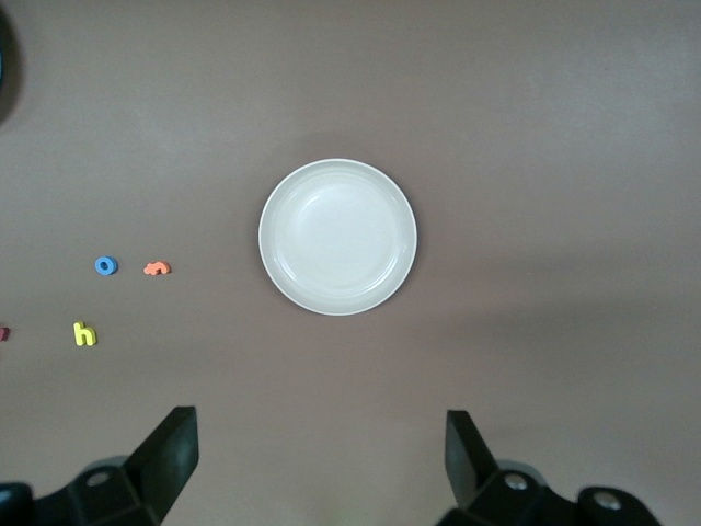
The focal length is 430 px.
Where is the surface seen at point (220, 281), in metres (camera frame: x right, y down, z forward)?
(-0.179, 0.022, 0.574)

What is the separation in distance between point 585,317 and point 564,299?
0.039 m

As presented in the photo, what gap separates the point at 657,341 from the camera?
0.576 m

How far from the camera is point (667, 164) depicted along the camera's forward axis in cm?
53.2

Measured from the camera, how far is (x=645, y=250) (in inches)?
21.76

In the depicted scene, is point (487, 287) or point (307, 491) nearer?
point (487, 287)

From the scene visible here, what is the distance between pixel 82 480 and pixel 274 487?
602mm

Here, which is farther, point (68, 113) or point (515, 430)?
point (515, 430)

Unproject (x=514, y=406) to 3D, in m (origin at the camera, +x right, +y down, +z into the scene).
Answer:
(0.228, 0.200, 0.598)

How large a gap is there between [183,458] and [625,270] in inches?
23.44

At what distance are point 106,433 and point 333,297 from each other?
0.402m

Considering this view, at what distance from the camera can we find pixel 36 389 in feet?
2.004

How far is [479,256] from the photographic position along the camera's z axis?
55.9 centimetres

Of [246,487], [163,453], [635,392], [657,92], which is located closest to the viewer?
[163,453]

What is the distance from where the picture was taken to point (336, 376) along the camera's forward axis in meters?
0.597

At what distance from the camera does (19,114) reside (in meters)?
0.536

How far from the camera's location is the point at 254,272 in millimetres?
570

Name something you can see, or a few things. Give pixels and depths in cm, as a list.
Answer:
- beige plate [337, 237]: 55.4 cm
